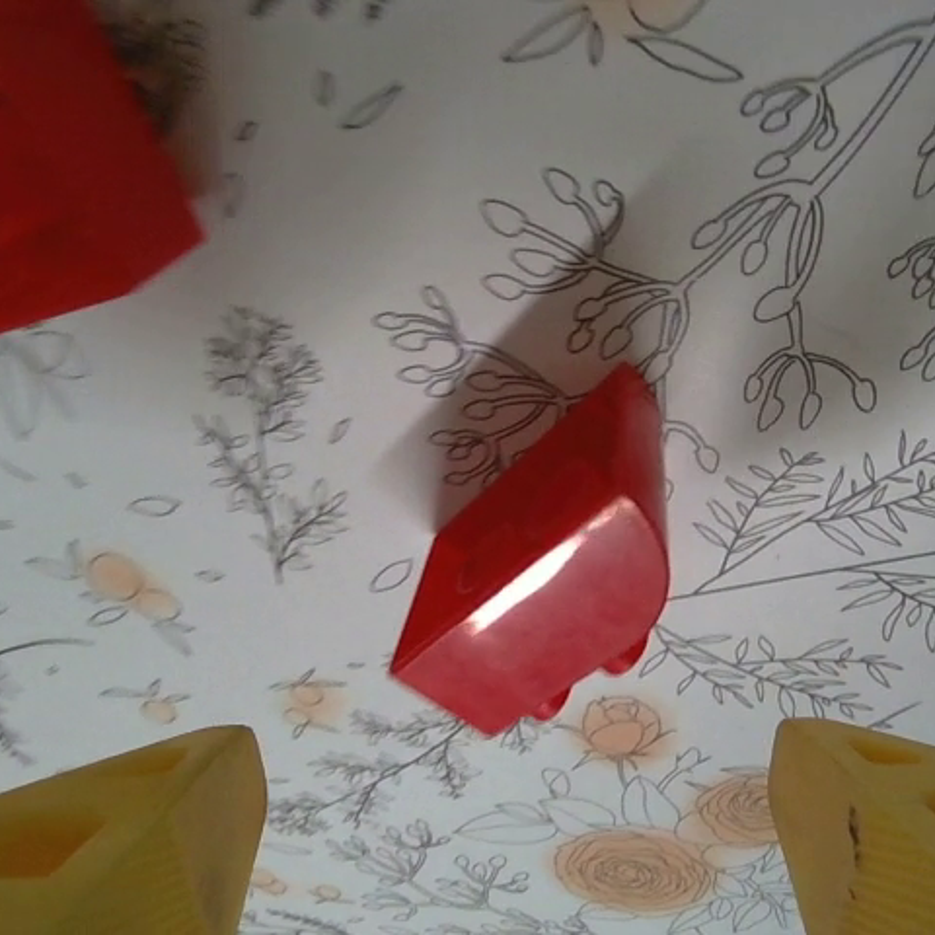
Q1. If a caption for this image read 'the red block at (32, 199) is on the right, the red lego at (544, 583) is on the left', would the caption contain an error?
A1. Yes.

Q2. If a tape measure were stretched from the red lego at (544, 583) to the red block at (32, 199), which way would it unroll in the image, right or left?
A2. Left.

